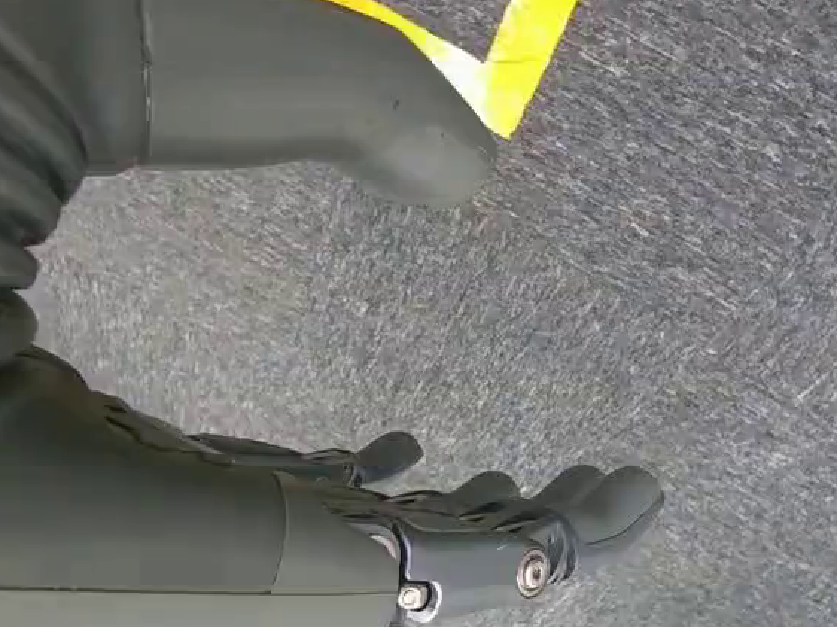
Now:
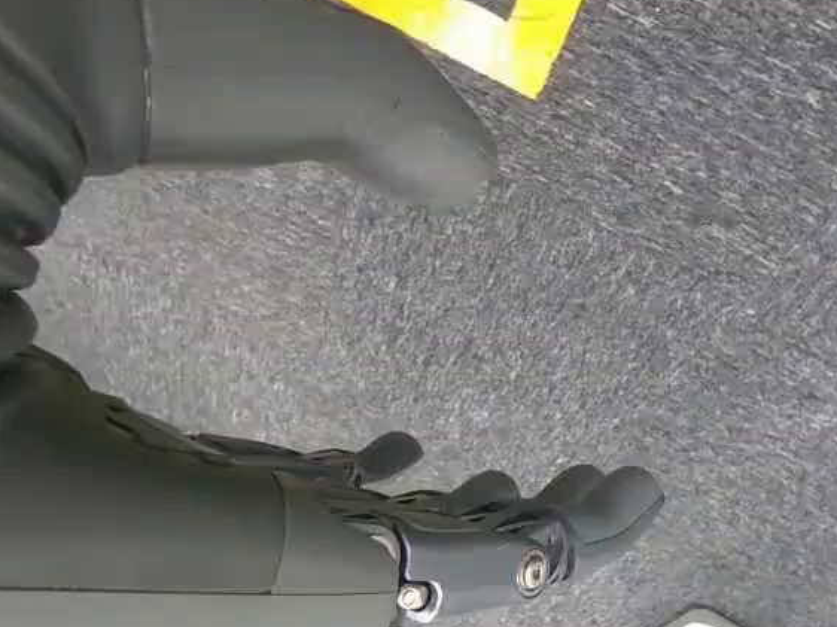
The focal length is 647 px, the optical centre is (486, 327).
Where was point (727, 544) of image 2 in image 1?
[686, 577]
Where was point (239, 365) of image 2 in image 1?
[208, 382]
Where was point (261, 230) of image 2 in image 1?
[236, 250]
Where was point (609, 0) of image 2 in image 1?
[581, 49]
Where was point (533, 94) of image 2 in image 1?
[507, 133]
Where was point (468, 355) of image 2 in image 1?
[437, 382]
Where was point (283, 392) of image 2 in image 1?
[252, 411]
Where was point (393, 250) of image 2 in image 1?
[366, 277]
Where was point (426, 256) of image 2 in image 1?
[398, 284]
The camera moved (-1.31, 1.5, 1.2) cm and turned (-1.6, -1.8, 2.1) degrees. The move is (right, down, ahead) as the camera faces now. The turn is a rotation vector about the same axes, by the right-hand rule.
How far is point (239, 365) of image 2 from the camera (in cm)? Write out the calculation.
Match in image 1: (208, 382)
Lens distortion: small
Without the rotation = (208, 382) rotated by (1.6, 1.8, -2.1) degrees = (234, 373)
Disparity in y = 373 − 365 = 8 px, too small to triangulate
Estimated depth ≈ 110.0 cm
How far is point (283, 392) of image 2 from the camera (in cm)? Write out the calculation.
Match in image 1: (252, 411)
Lens distortion: small
Without the rotation = (252, 411) rotated by (1.6, 1.8, -2.1) degrees = (278, 400)
Disparity in y = 400 − 392 = 8 px, too small to triangulate
Estimated depth ≈ 109.3 cm
